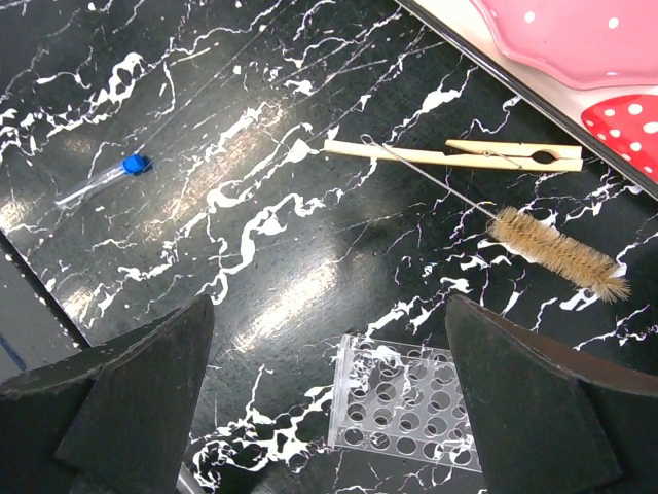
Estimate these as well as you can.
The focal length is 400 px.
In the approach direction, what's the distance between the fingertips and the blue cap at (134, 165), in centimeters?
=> 17.9 centimeters
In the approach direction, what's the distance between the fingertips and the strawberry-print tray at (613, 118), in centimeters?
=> 16.1 centimeters
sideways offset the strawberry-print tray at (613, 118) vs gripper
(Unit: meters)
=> right by 0.193 meters
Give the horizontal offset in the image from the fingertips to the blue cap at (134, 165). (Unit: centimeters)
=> left by 15.7 centimeters
